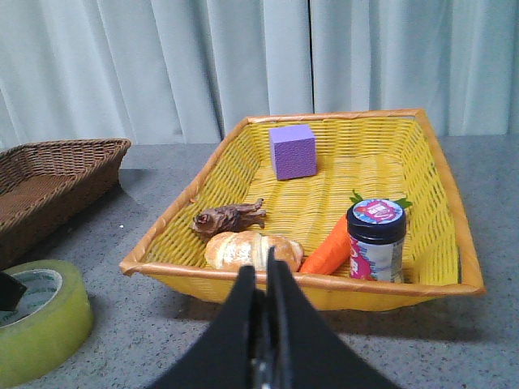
1. First claim: the purple foam cube at <293, 142> is nearer the camera than the carrot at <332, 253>. Second claim: the carrot is nearer the camera than the purple foam cube at <293, 142>. Which is true, the first claim or the second claim?
(A) the second claim (B) the first claim
A
2. Does `assert z(the purple foam cube at <293, 142>) >= z(the jar)` pass, with z the distance along the camera's optical axis?
(A) yes (B) no
A
3. To crop the purple foam cube at <293, 142> out of the photo while keeping the carrot, which edge should you trim from: top or bottom?
(A) top (B) bottom
A
4. If the gripper ignored the item closer to the image's bottom edge, which of the carrot or the purple foam cube at <293, 142> would it pick?
(A) the purple foam cube (B) the carrot
A
